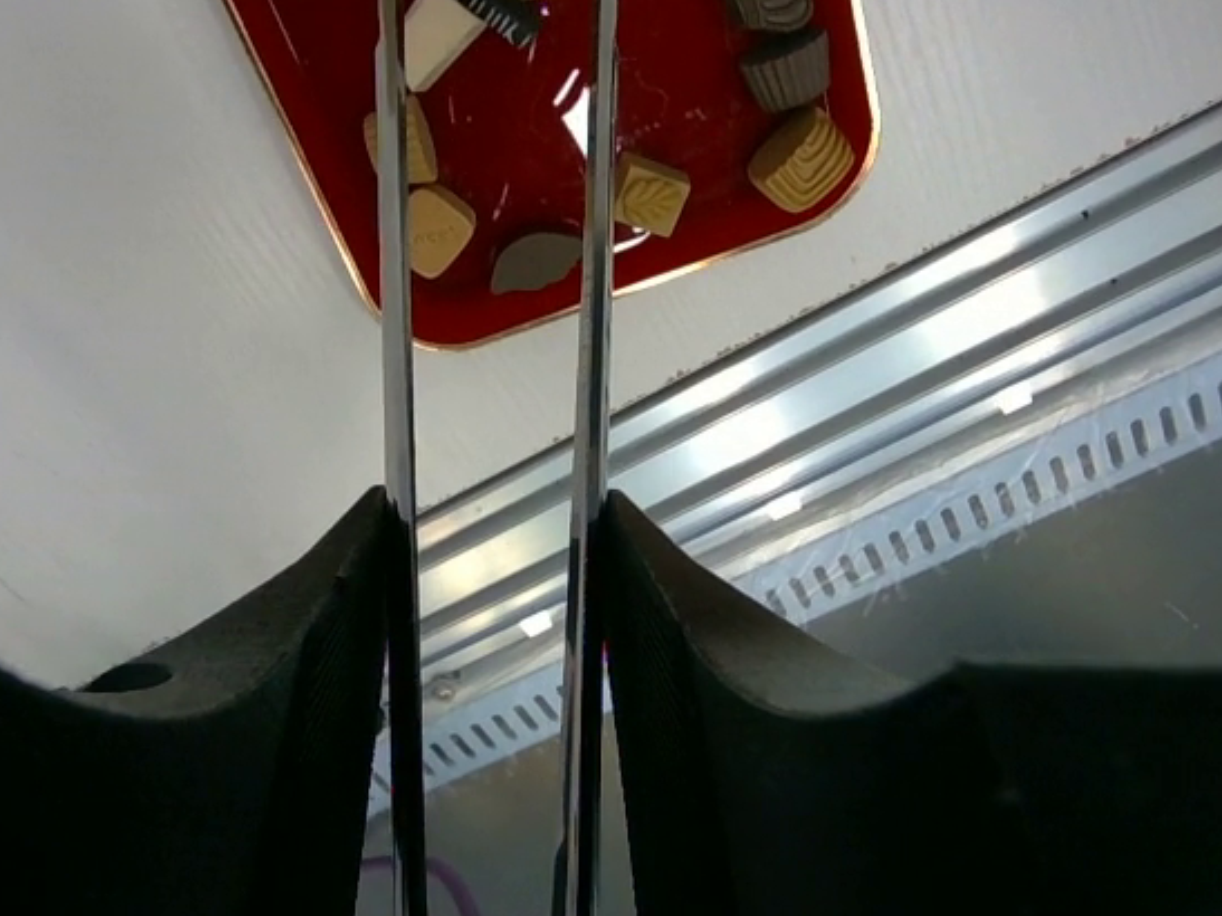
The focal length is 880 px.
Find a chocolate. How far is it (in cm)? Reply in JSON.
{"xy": [787, 70], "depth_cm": 25.4}
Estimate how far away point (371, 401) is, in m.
0.320
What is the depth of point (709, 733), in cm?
6.4
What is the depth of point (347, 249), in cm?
27.3
